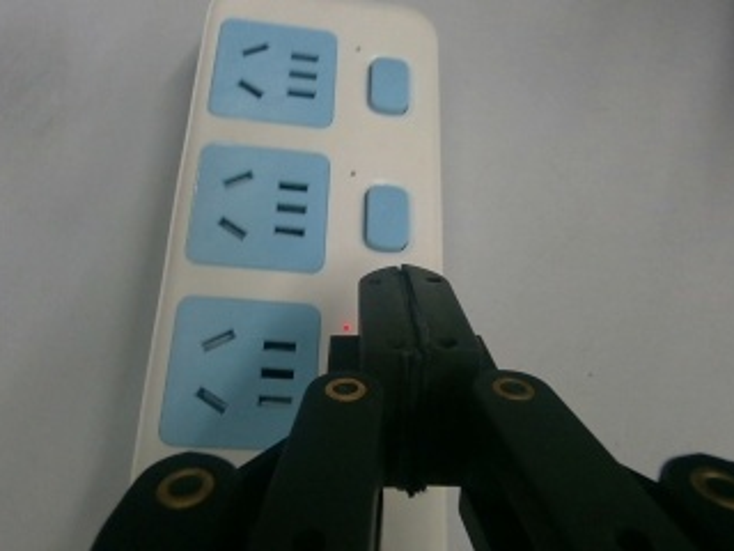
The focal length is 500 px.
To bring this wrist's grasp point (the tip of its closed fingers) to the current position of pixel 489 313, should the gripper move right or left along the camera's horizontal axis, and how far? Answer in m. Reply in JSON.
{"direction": "right", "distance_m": 0.033}

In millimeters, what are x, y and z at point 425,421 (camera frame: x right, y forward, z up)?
(9, 75, -22)

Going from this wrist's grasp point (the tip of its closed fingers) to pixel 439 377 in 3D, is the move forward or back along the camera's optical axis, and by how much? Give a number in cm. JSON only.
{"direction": "back", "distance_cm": 3.8}

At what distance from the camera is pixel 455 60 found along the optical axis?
0.632ft

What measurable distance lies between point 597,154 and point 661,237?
1.50 inches

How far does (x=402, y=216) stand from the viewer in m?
0.136

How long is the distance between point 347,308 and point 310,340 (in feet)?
0.041

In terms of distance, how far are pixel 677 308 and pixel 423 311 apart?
135mm

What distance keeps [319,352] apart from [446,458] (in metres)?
0.052

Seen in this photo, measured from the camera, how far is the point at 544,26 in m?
0.205

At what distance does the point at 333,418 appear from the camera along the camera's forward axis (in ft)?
0.209

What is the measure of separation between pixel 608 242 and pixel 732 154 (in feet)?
0.237

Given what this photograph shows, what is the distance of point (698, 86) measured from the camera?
208 mm

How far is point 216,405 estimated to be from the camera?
0.374 feet

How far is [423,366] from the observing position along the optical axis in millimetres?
76

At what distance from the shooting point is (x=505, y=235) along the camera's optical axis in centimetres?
17.3

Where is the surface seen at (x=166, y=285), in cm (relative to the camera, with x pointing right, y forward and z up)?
(-5.0, 12.2, -0.3)

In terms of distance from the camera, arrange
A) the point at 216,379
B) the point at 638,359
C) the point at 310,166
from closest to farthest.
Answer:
the point at 216,379 < the point at 310,166 < the point at 638,359

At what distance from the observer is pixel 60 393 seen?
0.449 feet

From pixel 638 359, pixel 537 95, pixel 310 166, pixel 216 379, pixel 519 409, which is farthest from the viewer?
pixel 537 95

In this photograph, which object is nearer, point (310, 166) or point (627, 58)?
point (310, 166)

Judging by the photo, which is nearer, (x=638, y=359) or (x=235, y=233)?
(x=235, y=233)

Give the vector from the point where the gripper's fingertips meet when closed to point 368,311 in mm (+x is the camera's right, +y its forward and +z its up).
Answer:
(-6, -29, 2)

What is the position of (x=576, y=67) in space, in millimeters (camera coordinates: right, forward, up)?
(84, 201, 83)

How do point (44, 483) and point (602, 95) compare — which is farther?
point (602, 95)

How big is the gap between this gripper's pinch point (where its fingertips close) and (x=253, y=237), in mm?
42
